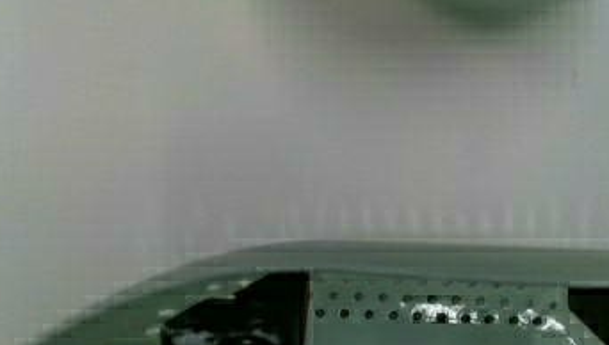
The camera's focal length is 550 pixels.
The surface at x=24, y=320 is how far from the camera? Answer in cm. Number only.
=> 23
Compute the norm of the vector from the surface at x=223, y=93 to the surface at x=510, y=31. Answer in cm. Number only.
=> 12
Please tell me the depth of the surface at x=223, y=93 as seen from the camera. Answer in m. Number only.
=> 0.22
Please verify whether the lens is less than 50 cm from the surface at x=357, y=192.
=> Yes
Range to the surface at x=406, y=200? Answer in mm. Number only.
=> 223
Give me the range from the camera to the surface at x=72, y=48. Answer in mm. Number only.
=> 224
